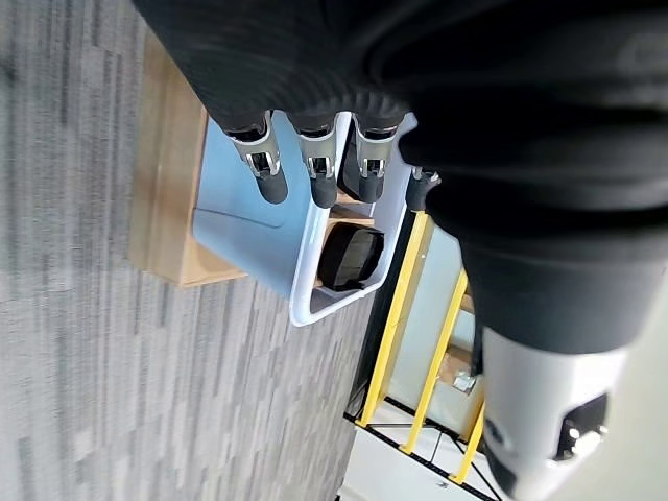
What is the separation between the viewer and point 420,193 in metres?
0.16

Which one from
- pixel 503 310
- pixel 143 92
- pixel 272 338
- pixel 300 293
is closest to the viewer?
pixel 503 310

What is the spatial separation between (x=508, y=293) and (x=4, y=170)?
2.019 feet

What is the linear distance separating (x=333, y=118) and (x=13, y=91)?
1.730 feet

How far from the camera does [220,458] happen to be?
41.56 inches

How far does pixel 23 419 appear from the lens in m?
0.53

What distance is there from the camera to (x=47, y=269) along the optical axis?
0.51 meters

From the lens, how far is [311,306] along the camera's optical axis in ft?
1.61

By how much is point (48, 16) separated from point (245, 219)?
0.35 metres

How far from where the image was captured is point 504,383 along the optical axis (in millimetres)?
71

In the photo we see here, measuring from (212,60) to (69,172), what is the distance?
1.883 ft

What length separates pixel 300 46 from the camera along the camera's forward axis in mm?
65

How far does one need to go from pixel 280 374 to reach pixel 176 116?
38.40 inches

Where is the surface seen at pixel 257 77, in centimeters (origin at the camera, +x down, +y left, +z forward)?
(-4.6, 2.0, 7.8)

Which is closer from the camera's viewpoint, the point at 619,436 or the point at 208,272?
the point at 208,272

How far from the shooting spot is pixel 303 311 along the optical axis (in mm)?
441

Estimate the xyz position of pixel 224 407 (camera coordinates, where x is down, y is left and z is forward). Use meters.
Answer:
(0.425, 0.358, 1.006)

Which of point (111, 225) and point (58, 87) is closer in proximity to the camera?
point (58, 87)

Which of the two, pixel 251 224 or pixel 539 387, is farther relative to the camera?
pixel 251 224

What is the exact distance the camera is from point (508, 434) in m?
0.07

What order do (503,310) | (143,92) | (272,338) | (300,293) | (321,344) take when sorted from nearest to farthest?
(503,310) → (300,293) → (143,92) → (272,338) → (321,344)

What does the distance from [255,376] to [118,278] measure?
61.5 cm

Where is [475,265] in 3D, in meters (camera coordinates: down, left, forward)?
(-0.001, -0.027, 0.067)
